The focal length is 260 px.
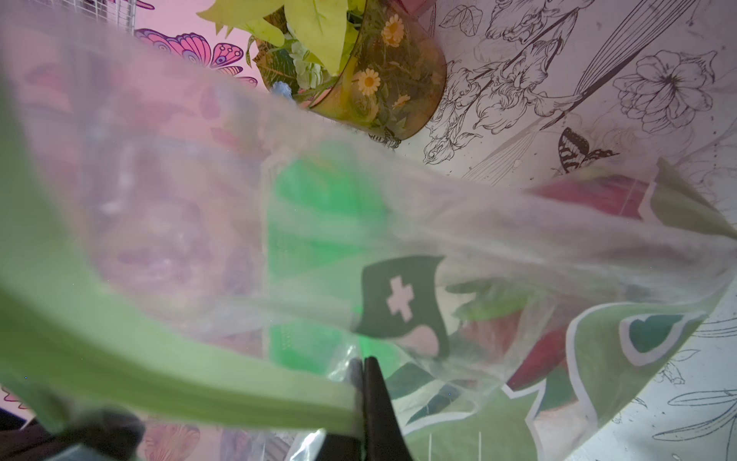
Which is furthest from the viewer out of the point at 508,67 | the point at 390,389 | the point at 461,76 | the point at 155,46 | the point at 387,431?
the point at 155,46

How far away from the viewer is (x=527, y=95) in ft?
0.942

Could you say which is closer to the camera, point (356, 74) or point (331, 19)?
point (331, 19)

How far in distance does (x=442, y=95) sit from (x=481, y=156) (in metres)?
0.105

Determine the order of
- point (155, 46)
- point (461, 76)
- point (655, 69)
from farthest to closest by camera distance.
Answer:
1. point (155, 46)
2. point (461, 76)
3. point (655, 69)

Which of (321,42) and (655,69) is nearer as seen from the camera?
(321,42)

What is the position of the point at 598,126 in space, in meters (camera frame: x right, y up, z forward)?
(0.222, 0.087, 0.242)

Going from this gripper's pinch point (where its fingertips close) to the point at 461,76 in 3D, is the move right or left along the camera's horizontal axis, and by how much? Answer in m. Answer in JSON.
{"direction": "right", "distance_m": 0.132}

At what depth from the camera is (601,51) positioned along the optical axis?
0.244 meters

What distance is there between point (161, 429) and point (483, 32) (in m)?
0.998

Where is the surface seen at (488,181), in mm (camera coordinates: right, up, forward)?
(152, 51, 313)

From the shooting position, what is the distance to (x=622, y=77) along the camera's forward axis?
0.763 feet

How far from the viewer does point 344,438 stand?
0.061 m

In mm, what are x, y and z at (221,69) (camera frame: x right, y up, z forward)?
(-284, 295, 521)

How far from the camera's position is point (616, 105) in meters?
0.234

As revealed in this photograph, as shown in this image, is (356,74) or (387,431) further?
(356,74)

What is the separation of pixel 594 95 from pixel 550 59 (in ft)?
0.195

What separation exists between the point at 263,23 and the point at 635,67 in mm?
331

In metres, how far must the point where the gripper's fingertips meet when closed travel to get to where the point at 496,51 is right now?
0.369

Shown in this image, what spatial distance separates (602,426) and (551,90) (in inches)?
11.73

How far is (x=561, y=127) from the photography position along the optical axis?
0.863 ft

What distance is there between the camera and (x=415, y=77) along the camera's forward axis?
0.323 metres

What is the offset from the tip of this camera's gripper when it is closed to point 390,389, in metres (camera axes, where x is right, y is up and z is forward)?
(0.021, -0.065, 0.101)

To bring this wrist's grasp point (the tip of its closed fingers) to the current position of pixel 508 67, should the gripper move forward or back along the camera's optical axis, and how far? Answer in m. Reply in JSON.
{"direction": "forward", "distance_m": 0.208}

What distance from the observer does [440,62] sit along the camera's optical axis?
351mm

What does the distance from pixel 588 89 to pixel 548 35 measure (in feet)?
0.244

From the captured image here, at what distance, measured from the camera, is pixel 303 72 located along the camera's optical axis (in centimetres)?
31.1
